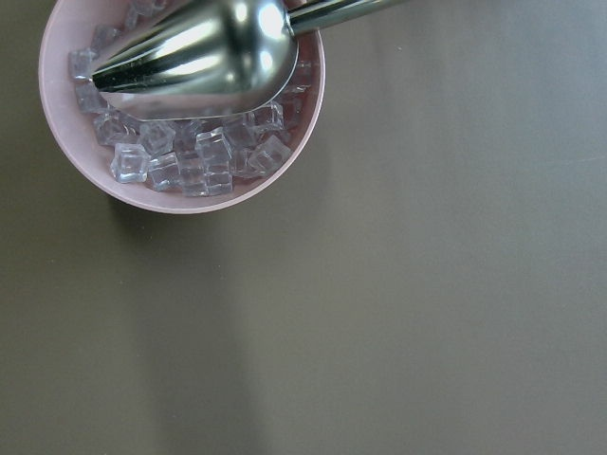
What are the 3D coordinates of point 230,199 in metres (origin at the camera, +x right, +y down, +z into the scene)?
(-0.053, -0.019, 0.313)

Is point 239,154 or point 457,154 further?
point 457,154

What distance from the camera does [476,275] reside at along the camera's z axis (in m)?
0.407

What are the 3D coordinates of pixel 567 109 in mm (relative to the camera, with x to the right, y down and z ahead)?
(246, -109, 409)

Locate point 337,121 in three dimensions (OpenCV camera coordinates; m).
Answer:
(0.030, -0.096, 0.404)

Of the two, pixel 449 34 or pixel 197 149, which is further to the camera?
pixel 449 34

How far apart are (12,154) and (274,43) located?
0.272m

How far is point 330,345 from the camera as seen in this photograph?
1.326 ft

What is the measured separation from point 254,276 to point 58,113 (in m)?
0.203

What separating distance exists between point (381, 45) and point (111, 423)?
42.6 centimetres

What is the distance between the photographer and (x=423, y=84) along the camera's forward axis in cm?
40.6

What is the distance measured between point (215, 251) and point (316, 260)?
92 mm

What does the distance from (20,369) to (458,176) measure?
0.438 m

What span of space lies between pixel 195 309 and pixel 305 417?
14.2 cm

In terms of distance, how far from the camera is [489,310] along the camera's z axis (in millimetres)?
408

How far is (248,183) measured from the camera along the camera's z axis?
0.350 metres

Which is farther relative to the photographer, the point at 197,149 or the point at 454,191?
the point at 454,191

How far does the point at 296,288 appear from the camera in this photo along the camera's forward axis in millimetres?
403

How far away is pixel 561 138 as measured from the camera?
0.409m

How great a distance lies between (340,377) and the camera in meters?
0.404

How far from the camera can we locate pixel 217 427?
0.402 m
